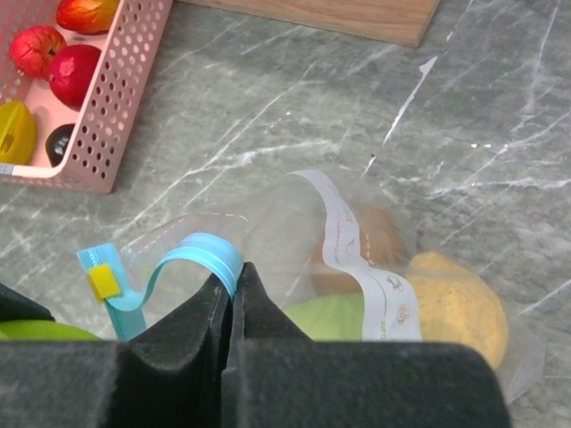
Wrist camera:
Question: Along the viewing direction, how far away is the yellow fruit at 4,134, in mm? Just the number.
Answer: 485

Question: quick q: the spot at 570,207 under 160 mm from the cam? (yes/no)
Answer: No.

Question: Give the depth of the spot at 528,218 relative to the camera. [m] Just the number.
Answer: 0.348

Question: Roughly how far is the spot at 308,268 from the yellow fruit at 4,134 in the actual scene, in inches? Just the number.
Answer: 15.6

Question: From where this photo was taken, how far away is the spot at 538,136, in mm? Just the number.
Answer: 367

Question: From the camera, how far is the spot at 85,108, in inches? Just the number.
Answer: 16.0

